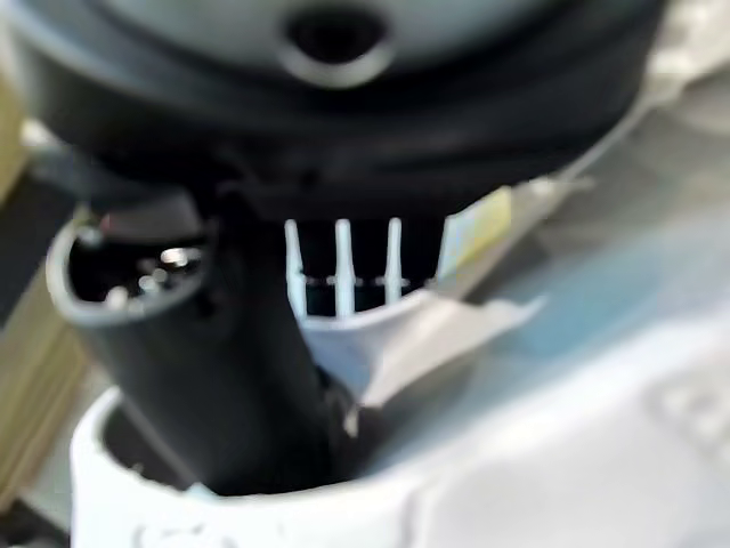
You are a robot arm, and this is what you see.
(1) Who is nearer to the camera, the point at 129,364 or the point at 445,330?
Solution: The point at 129,364 sits closer.
(2) From this vantage point, how far off is the point at 501,231?
Solution: Roughly 6.3 inches.
(3) Along the viewing direction, how far away is the point at 314,504?
Solution: It's 2.6 inches away.
(4) What's the depth to the point at 583,262?
Solution: Around 5.5 inches.
(5) How far does the point at 514,529 lie from the point of view of this shot?
Solution: Maybe 2.6 inches.
(6) Find the real distance, not the image one, between the point at 514,529 and the point at 314,504.
Solution: roughly 1.5 inches
